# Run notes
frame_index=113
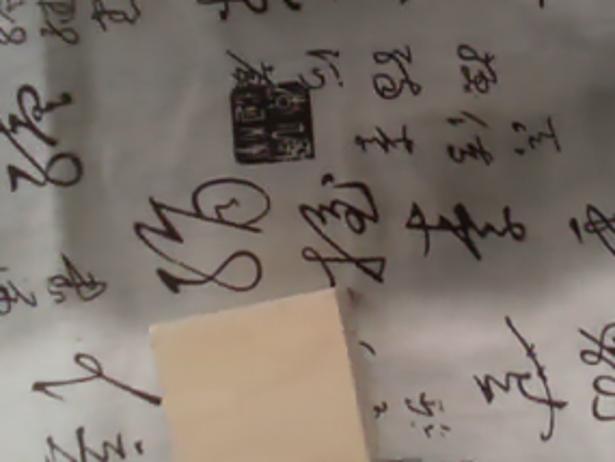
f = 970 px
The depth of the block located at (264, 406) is 315 millimetres.
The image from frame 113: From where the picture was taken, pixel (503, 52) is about 363 millimetres away.
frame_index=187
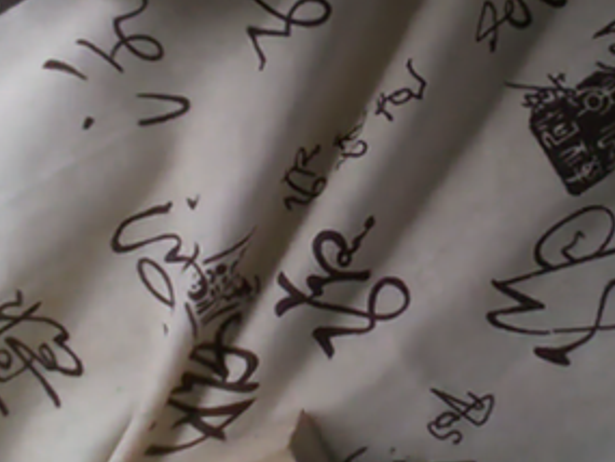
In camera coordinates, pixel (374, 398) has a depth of 301 millimetres.
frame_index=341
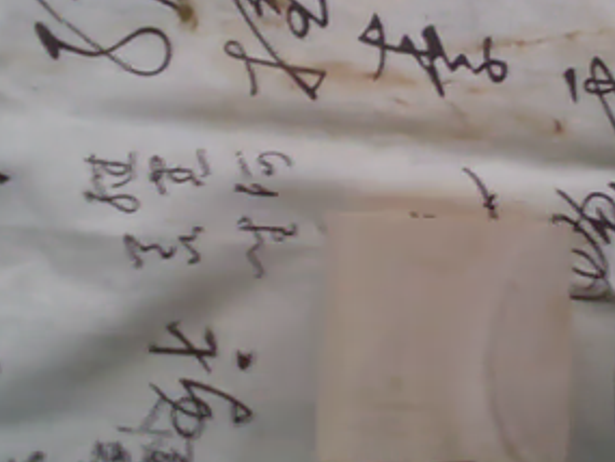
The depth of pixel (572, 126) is 264 millimetres.
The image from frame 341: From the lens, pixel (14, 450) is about 268 millimetres away.
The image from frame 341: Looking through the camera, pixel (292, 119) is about 268 millimetres away.
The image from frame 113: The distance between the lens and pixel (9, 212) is 384 millimetres.
